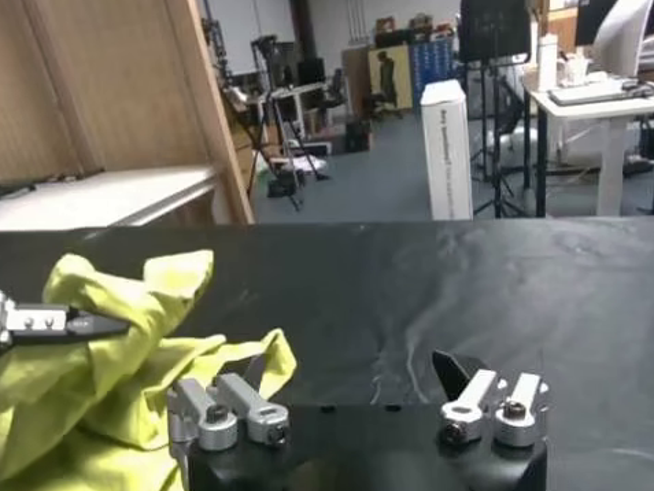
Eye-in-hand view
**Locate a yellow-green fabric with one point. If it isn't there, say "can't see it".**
(107, 366)

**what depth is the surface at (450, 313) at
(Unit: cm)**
Its depth is about 42.9 centimetres.

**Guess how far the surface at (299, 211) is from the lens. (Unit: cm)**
Roughly 356.0 centimetres.

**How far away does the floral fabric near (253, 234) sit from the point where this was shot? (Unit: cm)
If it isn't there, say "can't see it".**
can't see it

